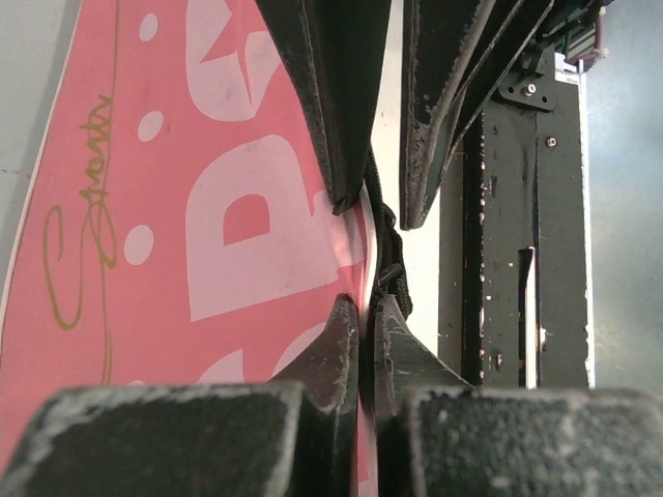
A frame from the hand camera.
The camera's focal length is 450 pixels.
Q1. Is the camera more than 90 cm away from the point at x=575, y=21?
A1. no

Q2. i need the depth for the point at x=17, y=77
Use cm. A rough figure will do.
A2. 29 cm

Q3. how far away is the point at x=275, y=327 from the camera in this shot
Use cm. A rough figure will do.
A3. 16 cm

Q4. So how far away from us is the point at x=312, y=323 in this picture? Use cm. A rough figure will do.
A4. 15 cm

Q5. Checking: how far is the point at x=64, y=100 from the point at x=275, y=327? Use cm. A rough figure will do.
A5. 22 cm

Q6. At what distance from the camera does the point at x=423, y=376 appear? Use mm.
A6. 80 mm

